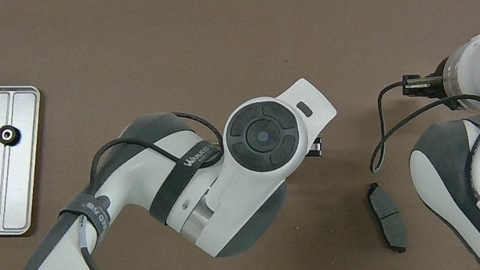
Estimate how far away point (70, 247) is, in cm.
47.1
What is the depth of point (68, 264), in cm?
45.9
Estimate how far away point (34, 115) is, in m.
0.88
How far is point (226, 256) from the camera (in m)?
0.56
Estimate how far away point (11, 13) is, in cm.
91.4
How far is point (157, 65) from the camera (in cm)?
89.8
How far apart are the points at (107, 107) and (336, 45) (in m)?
0.40
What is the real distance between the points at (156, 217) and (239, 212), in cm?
9.9
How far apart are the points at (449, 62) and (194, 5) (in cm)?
47.1
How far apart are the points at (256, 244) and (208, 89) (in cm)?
40.3
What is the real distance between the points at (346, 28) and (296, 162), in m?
0.46
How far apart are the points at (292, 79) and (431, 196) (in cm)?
29.8
